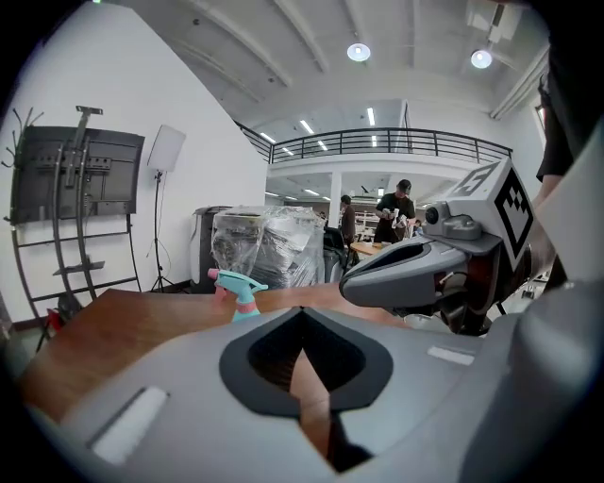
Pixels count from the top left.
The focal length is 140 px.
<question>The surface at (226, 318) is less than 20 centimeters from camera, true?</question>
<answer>no</answer>
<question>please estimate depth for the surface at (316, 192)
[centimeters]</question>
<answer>515.2</answer>
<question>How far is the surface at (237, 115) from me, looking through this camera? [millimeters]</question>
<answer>3294</answer>
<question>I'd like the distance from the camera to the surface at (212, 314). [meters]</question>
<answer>0.328</answer>
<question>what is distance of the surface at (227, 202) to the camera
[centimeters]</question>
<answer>184.0</answer>
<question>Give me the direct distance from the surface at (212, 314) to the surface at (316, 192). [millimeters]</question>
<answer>5233</answer>
